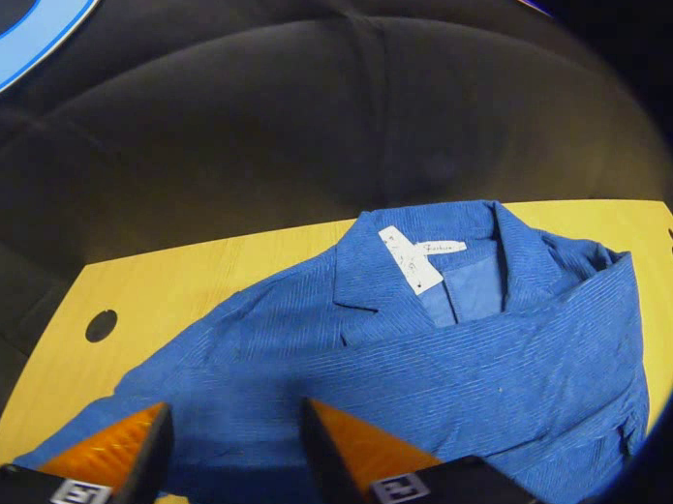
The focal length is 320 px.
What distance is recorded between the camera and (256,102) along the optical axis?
0.230m

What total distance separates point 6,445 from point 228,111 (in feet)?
1.697

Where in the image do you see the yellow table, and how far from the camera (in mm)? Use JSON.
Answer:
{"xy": [191, 279], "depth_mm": 330}

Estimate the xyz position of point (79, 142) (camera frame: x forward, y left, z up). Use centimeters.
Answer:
(21.6, 24.1, 14.0)

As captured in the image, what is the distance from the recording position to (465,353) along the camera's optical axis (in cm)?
20.2

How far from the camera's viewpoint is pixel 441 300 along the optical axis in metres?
0.257

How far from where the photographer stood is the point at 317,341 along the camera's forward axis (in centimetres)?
24.1

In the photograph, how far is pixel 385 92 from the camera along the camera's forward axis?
0.231 m

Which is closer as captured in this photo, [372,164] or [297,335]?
[297,335]

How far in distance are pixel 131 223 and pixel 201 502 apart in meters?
0.359

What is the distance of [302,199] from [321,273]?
95 mm

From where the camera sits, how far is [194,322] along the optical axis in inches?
10.50

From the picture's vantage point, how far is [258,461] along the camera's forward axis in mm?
155

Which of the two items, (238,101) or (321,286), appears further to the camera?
(321,286)

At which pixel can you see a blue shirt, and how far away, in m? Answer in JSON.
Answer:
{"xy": [433, 356], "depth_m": 0.207}

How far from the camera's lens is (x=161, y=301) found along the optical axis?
1.013ft

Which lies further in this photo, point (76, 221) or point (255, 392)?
point (76, 221)

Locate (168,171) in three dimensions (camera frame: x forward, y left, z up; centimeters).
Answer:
(27.3, 16.3, 9.9)

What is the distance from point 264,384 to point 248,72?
27.9 cm
